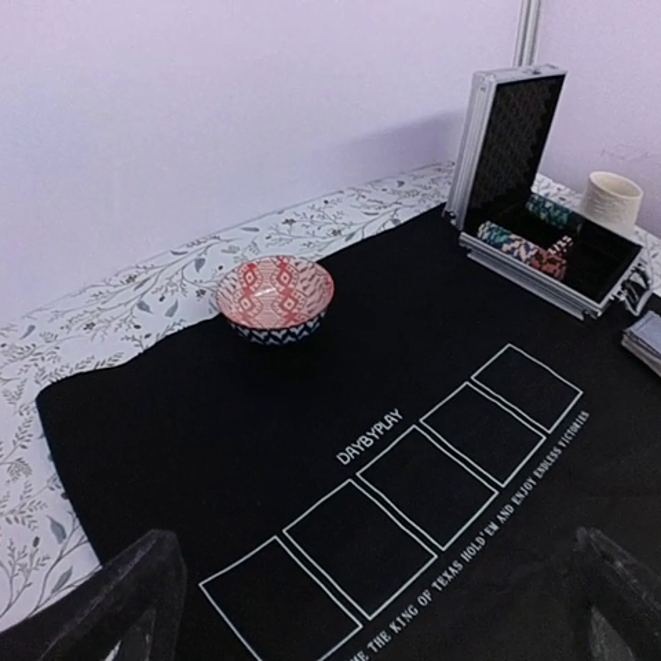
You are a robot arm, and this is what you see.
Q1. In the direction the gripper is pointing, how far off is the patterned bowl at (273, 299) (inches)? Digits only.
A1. 15.9

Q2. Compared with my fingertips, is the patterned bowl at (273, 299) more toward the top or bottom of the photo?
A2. top

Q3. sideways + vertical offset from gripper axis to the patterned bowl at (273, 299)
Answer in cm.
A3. 10.9 left, 10.5 down

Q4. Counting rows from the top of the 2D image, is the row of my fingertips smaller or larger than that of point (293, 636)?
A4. smaller

